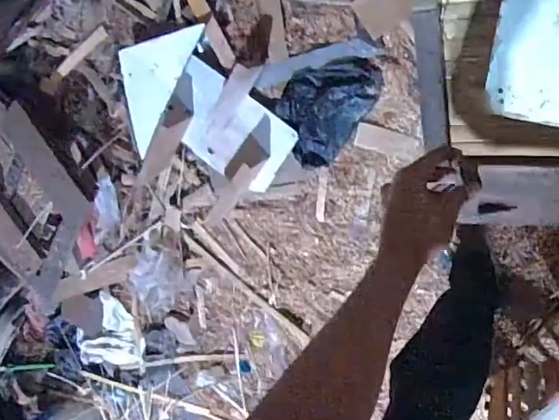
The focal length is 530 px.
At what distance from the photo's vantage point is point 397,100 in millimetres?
958

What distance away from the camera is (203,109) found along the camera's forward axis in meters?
1.072

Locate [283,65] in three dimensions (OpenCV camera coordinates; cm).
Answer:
(-0.8, -27.7, 101.8)

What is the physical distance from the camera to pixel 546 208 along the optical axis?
1.637 ft

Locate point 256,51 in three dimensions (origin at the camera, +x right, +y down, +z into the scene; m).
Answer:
(-0.063, -0.307, 1.023)

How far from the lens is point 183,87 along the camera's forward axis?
43.31 inches

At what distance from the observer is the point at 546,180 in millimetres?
495

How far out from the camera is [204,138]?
1116mm

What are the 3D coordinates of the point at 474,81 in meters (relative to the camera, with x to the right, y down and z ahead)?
(0.208, -0.151, 0.567)

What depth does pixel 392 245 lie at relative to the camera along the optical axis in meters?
0.466

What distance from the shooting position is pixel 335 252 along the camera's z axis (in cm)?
113.5

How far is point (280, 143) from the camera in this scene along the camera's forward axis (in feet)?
3.502
